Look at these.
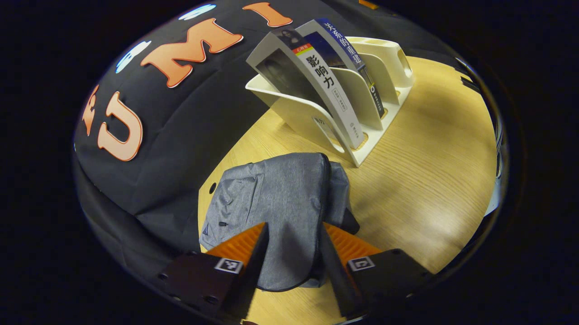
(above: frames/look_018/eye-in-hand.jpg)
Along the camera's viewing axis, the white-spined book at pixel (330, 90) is 14.7 cm out.
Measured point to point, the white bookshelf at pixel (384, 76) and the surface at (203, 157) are 71.2 cm apart.
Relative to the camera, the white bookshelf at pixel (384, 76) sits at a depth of 16.9 cm.
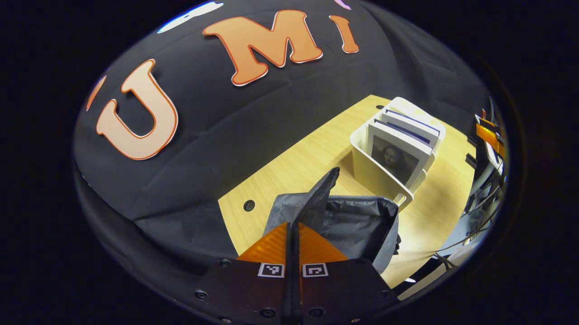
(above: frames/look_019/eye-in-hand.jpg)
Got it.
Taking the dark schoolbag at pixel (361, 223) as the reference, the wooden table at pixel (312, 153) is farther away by 28.4 cm.
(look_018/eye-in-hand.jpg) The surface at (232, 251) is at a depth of 8.0 cm.
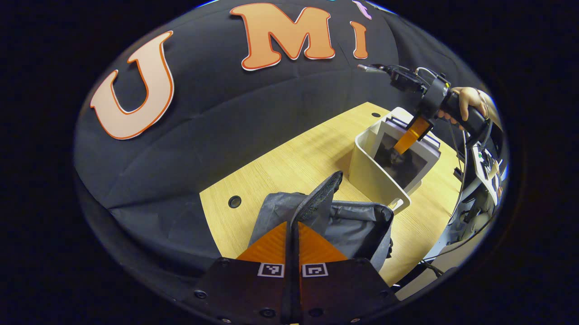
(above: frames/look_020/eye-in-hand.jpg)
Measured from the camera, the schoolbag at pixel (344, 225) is 35.0 cm away.
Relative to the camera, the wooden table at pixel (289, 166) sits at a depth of 56.8 cm.
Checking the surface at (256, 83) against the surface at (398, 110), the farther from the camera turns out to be the surface at (398, 110).
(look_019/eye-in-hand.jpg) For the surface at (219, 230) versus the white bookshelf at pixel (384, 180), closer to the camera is the white bookshelf at pixel (384, 180).
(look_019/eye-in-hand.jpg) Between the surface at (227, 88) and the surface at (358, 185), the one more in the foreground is the surface at (227, 88).
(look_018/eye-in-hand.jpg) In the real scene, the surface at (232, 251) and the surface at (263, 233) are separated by 4.3 cm, point to point.
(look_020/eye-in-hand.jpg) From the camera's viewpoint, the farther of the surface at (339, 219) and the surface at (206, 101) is the surface at (339, 219).
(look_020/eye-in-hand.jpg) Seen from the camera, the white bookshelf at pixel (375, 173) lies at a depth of 32.7 cm.
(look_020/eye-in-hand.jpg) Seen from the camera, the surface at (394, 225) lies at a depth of 32.5 cm.
